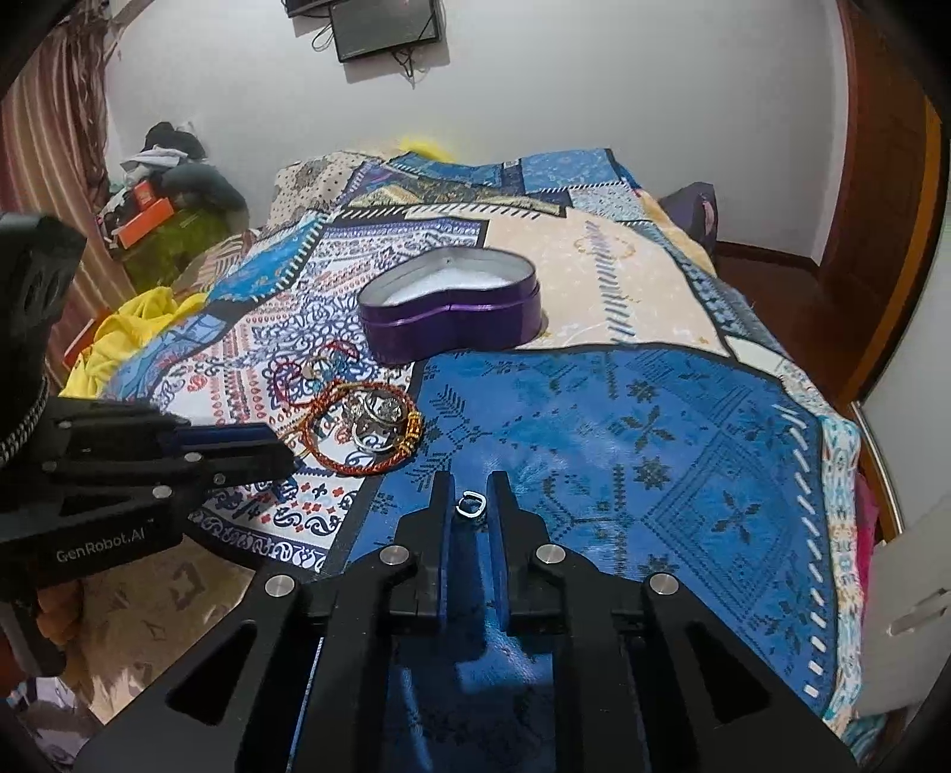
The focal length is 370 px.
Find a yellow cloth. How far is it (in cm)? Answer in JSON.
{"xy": [160, 310], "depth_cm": 55.4}
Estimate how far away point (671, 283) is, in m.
0.221
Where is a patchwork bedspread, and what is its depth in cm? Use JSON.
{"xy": [655, 425], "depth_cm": 12.8}
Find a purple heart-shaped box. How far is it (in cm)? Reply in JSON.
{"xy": [447, 299], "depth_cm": 18.0}
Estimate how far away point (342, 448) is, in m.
0.158
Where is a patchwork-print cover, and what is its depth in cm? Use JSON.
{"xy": [619, 275], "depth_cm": 23.5}
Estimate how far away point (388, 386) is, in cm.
18.0
